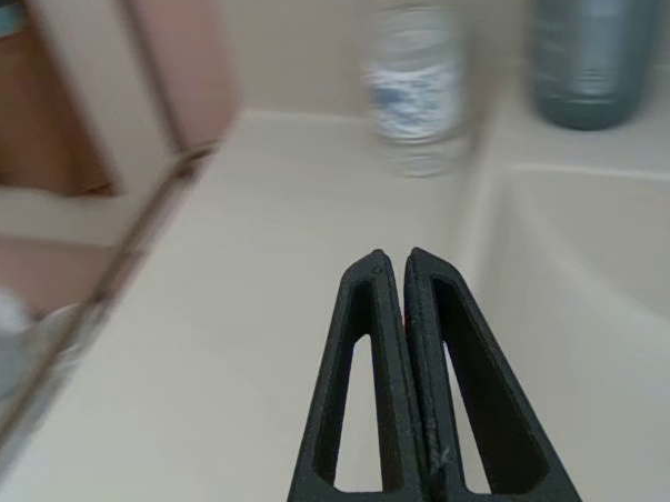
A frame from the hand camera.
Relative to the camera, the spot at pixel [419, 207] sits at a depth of 530 millimetres.
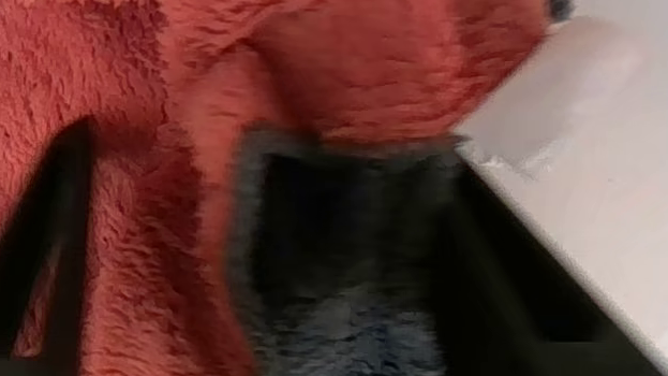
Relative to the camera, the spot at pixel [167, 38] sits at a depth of 102 millimetres.
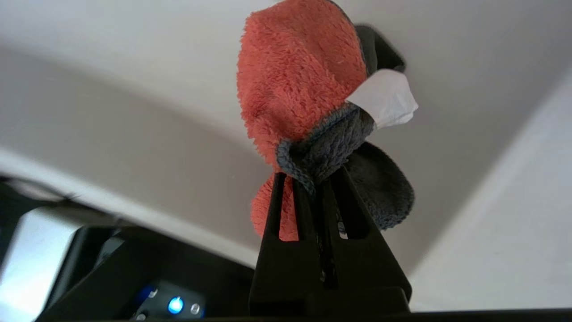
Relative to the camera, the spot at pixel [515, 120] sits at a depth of 170 millimetres.
